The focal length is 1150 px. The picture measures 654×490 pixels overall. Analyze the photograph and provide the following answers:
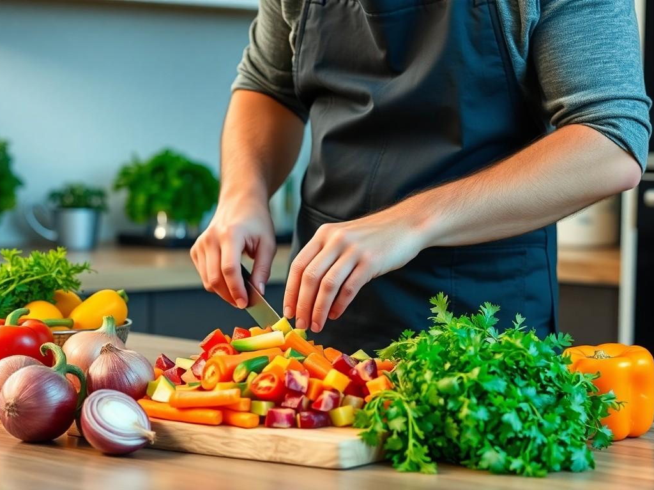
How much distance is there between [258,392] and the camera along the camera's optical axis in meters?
1.12

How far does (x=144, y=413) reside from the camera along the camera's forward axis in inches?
43.4

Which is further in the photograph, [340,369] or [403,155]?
[403,155]

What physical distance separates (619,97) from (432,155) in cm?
30

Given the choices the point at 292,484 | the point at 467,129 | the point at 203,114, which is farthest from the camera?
the point at 203,114

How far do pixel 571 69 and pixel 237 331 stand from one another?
54cm

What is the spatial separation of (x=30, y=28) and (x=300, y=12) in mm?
1658

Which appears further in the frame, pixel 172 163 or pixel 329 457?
pixel 172 163

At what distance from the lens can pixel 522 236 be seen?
167cm

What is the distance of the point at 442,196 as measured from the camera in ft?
4.53

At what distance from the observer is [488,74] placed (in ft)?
5.25

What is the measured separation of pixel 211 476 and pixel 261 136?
0.94 m

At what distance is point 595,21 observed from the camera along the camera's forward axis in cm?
145

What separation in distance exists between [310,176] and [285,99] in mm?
188

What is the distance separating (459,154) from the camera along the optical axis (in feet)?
5.30

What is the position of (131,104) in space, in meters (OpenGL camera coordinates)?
(-0.58, 0.42, -3.45)

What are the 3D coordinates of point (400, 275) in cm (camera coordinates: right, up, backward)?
(11, -4, -168)

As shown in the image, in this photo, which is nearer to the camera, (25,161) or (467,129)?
(467,129)

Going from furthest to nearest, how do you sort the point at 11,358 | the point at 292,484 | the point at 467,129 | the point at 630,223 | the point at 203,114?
the point at 203,114, the point at 630,223, the point at 467,129, the point at 11,358, the point at 292,484

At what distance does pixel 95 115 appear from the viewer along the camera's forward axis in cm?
338

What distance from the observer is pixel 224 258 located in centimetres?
152

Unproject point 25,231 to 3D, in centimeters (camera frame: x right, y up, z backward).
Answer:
(-86, 4, -329)

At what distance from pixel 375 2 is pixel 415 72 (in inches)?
4.6
